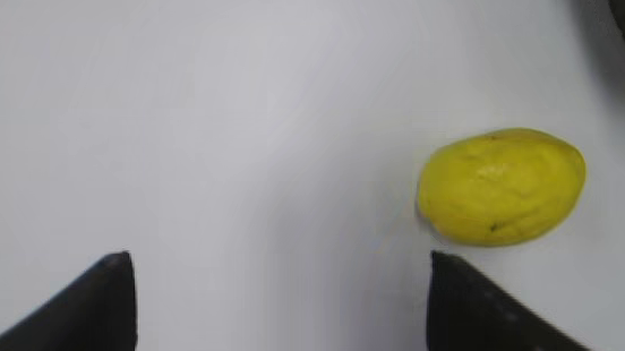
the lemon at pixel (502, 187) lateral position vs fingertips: 4 inches to the right
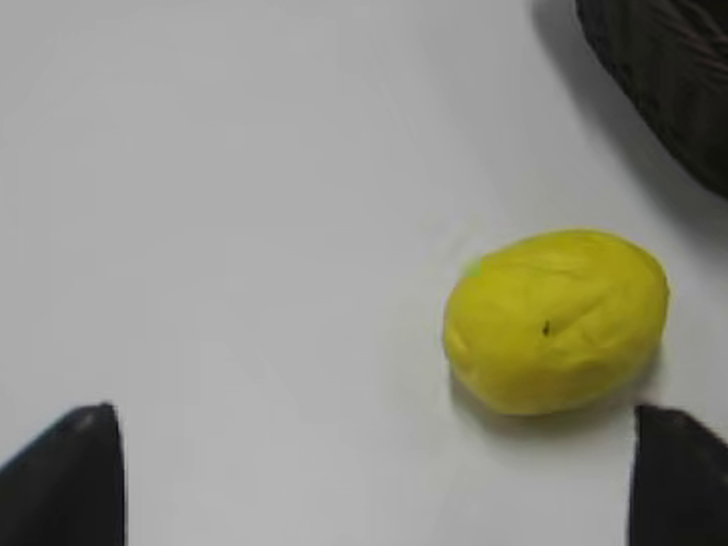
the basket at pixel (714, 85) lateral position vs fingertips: 5 inches to the right
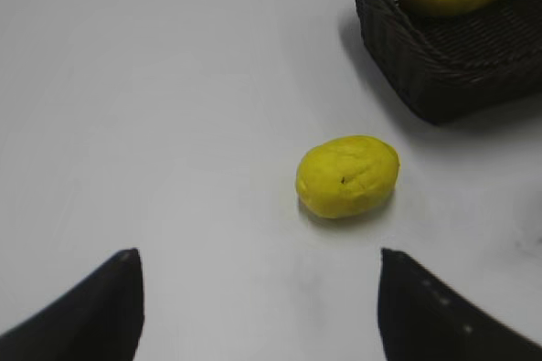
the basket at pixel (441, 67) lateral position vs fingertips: 5 inches to the right
